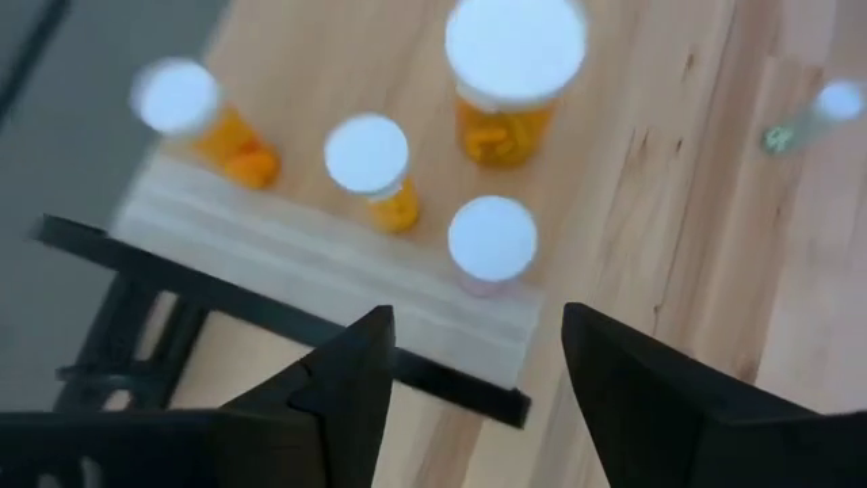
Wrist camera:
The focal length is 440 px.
tool-frame up/down offset to the white cap seen at (366, 144) ... up: 0.038m
the white cap seen at (366, 144) left-right relation to gripper ... left
the white cap seen at (366, 144) ahead of fingertips along the gripper's axis ... 0.049m
